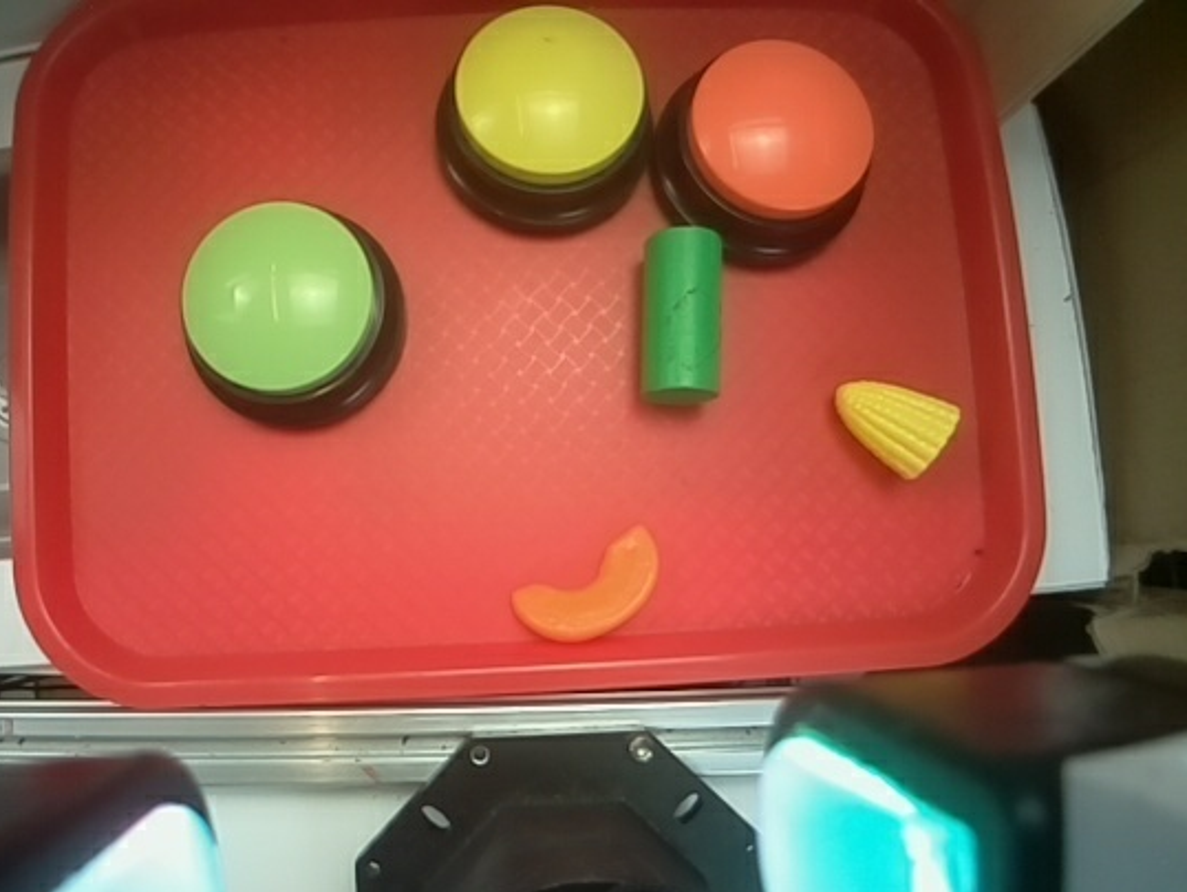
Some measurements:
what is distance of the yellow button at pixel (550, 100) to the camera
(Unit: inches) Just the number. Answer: 10.4
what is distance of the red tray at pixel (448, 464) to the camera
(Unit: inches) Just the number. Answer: 11.5
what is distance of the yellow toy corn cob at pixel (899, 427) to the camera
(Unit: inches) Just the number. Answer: 10.7
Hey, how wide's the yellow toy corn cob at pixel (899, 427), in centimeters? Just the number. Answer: 2.8
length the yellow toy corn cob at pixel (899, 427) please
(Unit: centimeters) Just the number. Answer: 4.5
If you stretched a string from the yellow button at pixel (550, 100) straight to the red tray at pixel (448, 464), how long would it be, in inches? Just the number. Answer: 5.6
